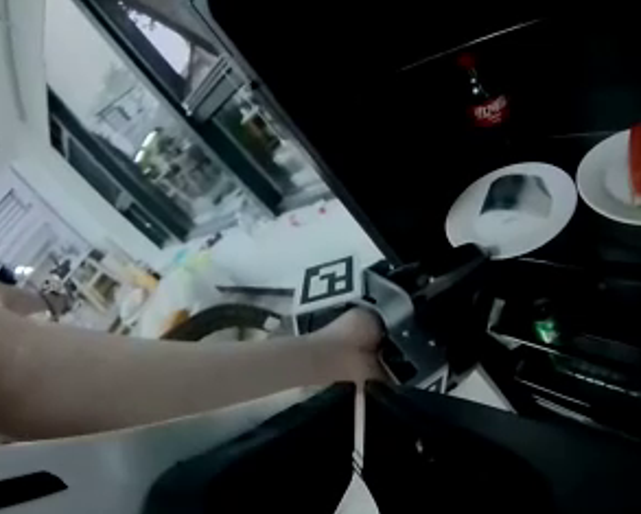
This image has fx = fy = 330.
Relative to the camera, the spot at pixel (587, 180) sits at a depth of 10.7 in.
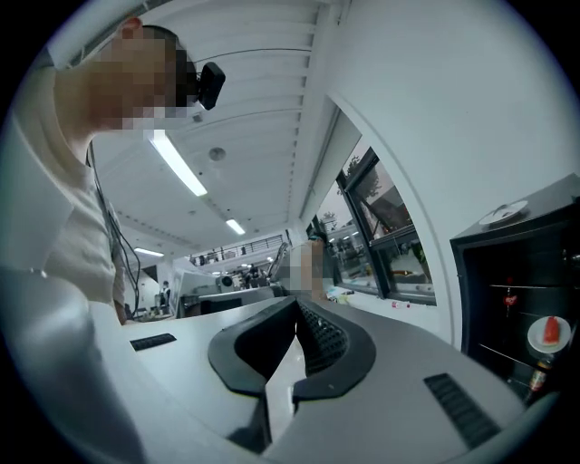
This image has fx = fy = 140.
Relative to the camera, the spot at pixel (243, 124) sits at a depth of 55.8 in.
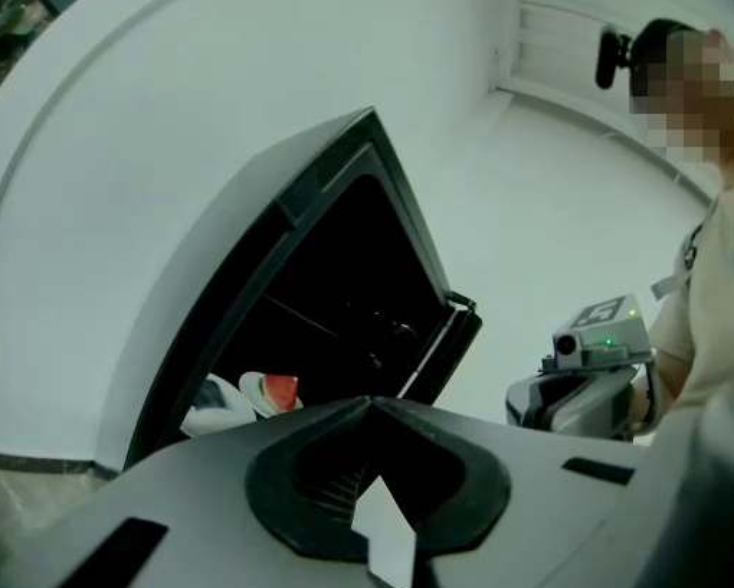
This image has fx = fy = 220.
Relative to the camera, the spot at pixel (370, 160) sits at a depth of 6.1 in.
